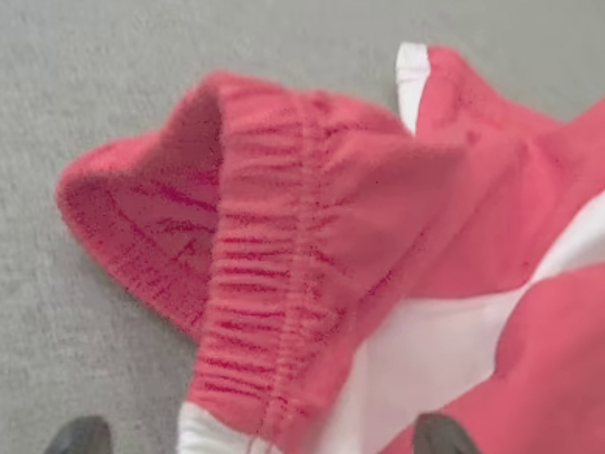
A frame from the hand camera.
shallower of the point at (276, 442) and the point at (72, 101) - the point at (276, 442)
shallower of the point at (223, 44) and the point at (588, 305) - the point at (588, 305)
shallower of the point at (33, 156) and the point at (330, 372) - the point at (330, 372)
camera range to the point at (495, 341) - 166mm
